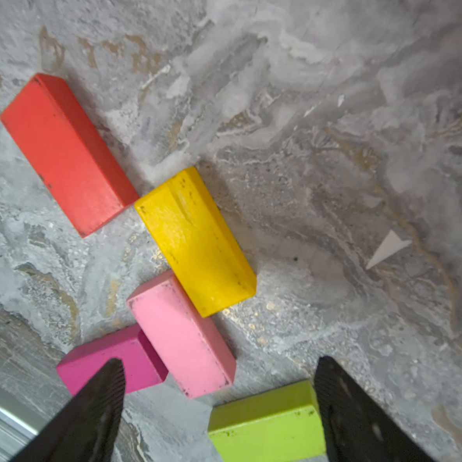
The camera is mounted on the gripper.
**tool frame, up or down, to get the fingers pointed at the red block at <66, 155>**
up

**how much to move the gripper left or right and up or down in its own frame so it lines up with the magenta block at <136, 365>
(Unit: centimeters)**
left 4.5 centimeters, down 3.5 centimeters

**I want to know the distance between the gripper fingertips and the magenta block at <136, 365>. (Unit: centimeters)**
about 6.4 centimeters

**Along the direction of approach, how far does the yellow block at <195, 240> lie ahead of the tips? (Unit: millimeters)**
about 36 millimeters

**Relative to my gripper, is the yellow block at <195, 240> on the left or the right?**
left

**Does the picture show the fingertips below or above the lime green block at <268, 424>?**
above

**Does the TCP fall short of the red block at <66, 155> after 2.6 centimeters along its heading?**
yes

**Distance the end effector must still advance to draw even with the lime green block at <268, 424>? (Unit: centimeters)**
about 1.4 centimeters

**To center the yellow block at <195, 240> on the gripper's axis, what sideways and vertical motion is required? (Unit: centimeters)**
left 1.2 centimeters, up 3.2 centimeters

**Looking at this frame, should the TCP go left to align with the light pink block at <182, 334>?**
yes

